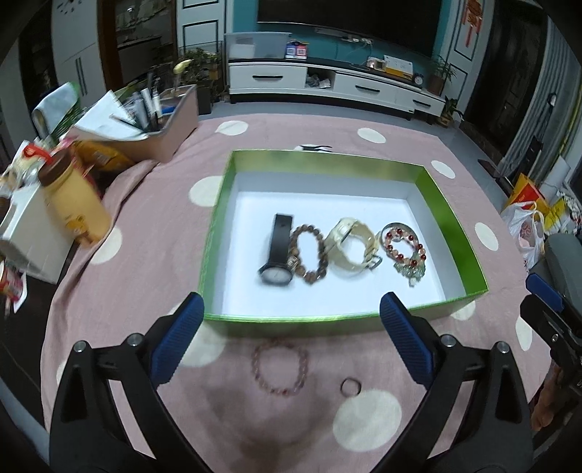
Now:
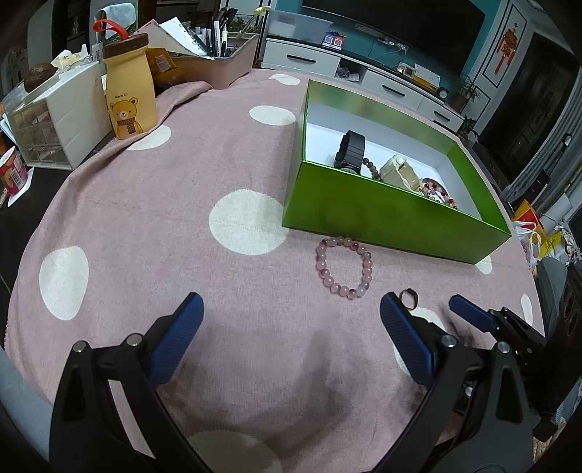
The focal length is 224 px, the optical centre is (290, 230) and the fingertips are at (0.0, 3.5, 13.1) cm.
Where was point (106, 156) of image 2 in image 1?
[75, 275]
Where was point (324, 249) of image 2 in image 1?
[258, 356]
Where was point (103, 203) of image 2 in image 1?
[85, 321]
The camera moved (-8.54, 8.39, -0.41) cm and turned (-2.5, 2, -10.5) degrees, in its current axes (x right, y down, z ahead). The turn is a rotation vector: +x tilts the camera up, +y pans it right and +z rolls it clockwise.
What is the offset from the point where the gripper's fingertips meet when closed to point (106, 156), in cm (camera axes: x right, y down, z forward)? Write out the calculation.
Same point in image 1: (75, 275)
Lens distortion: too large to triangulate
Depth by eye ≈ 18.4 cm
Right of the camera ≈ -21.6 cm
Down from the camera ≈ -8.6 cm
From the fingertips = (right, down, depth) − fingertips = (-21.6, -8.6, 18.4) − (0.0, 3.5, 13.1) = (-21.6, -12.1, 5.3) cm
Between the fingers? no
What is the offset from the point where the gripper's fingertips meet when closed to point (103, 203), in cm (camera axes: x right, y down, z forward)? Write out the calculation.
Same point in image 1: (85, 321)
Lens distortion: too large to triangulate
Depth by eye ≈ 16.3 cm
Right of the camera ≈ -18.6 cm
Down from the camera ≈ -2.7 cm
From the fingertips = (right, down, depth) − fingertips = (-18.6, -2.7, 16.3) − (0.0, 3.5, 13.1) = (-18.6, -6.2, 3.2) cm
Between the fingers? no
